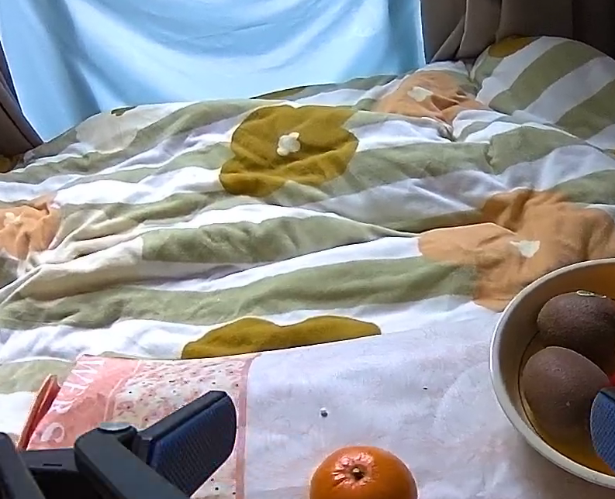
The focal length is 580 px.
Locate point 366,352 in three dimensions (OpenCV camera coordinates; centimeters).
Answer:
(4.2, 7.5, 41.2)

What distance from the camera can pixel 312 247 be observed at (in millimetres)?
821

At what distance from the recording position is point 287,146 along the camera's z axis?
3.267ft

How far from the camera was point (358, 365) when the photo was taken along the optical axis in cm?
40.1

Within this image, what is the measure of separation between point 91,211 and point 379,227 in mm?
530

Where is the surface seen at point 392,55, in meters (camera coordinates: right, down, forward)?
(0.213, -0.516, 1.465)

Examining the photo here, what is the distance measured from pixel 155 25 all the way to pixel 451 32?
76.1cm

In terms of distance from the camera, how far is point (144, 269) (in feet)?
2.788

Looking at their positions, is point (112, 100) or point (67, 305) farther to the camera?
point (112, 100)

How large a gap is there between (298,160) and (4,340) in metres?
0.571

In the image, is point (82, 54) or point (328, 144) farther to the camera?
point (82, 54)

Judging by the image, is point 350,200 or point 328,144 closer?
point 350,200

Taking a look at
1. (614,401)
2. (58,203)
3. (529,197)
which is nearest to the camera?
(614,401)

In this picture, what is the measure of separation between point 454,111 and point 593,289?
0.761 meters

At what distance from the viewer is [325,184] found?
905 mm

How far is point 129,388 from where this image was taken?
429 mm

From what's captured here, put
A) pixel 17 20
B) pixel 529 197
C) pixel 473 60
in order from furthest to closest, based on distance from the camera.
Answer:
pixel 17 20
pixel 473 60
pixel 529 197

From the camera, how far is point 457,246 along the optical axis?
73.5 cm

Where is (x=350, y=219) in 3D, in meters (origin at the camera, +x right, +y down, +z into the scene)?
(0.063, -0.044, 0.854)

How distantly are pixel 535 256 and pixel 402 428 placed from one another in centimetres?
43.4

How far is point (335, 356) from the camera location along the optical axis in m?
0.418

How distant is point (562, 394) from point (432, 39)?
1.170m

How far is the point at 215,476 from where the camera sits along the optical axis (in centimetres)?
34.6
